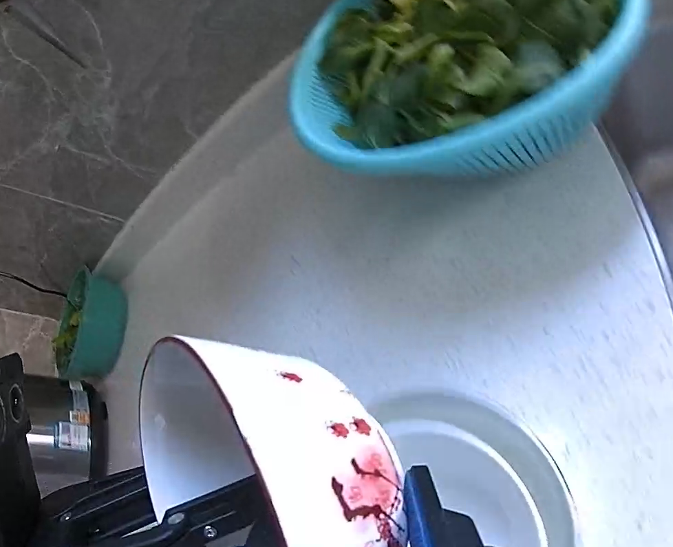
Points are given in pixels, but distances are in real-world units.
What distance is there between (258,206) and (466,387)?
0.984ft

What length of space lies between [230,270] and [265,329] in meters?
0.104

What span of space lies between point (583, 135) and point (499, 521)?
226 millimetres

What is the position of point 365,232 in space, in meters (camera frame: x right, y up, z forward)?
(0.022, 0.032, 0.320)

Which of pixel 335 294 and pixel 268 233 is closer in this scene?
pixel 335 294

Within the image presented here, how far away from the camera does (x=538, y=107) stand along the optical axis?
0.508 ft

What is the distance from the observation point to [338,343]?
0.986ft

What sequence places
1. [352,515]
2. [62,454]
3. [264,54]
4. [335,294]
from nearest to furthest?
1. [352,515]
2. [335,294]
3. [264,54]
4. [62,454]

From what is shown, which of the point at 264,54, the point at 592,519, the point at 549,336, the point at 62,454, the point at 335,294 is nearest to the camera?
the point at 592,519

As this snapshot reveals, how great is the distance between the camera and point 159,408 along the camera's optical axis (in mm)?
143

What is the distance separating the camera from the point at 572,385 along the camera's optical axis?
0.184 m

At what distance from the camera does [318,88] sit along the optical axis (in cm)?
29.8

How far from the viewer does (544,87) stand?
16.9 cm

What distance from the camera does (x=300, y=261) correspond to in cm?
36.3

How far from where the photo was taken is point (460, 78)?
0.667 ft

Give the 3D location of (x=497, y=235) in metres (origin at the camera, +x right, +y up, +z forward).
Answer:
(0.096, 0.026, 0.244)

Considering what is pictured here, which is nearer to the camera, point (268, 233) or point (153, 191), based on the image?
point (268, 233)

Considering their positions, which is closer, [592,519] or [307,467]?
[307,467]

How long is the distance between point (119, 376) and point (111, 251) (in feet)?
0.674

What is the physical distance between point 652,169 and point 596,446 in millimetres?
354

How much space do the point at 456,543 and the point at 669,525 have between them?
0.145 m

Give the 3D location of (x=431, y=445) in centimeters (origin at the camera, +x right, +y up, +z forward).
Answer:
(4.2, -7.4, 17.1)

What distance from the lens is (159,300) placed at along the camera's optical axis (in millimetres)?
559
